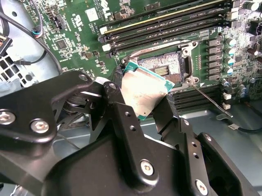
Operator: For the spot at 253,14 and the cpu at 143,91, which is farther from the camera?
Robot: The spot at 253,14.
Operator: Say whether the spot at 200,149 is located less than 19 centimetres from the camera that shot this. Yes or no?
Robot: Yes.
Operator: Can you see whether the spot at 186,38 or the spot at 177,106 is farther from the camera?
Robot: The spot at 177,106.
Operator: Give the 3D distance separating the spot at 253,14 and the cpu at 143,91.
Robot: 16.9 centimetres.
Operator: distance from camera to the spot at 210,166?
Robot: 9.9 centimetres.
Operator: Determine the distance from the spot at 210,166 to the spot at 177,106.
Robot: 17.5 centimetres.
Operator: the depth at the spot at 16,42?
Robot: 22.6 centimetres.
